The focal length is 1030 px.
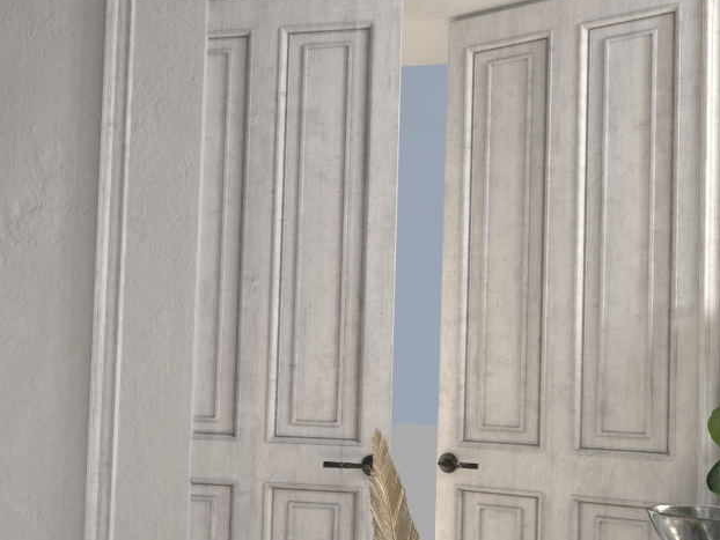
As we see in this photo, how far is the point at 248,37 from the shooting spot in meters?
4.13

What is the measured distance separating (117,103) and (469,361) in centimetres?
176

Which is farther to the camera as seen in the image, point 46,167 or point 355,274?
point 46,167

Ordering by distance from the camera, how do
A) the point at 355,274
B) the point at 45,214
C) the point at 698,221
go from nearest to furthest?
the point at 698,221
the point at 355,274
the point at 45,214

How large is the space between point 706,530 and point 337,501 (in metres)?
3.13

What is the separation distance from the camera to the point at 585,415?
3.82 metres

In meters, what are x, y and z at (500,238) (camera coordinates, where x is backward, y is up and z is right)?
(-4.12, 0.12, 0.56)

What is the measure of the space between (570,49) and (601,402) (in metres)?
1.35

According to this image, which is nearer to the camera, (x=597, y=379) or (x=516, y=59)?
(x=597, y=379)

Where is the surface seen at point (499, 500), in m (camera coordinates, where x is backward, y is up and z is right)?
(-3.98, -0.90, 0.54)

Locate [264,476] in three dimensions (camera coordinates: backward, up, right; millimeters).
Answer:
(-3878, -793, -365)

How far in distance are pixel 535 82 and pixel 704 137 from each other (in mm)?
728

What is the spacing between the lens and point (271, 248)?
3984 millimetres

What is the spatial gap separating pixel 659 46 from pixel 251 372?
1.92 meters

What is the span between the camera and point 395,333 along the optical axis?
45542 millimetres

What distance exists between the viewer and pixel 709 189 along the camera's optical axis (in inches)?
143

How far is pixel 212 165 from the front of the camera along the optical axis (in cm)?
410

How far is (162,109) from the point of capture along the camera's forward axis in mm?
4134

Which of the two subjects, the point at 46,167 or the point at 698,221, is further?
the point at 46,167

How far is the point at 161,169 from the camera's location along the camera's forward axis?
162 inches

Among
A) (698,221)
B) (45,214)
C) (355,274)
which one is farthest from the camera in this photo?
(45,214)

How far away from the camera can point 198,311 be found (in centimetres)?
404

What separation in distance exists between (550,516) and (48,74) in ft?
8.83
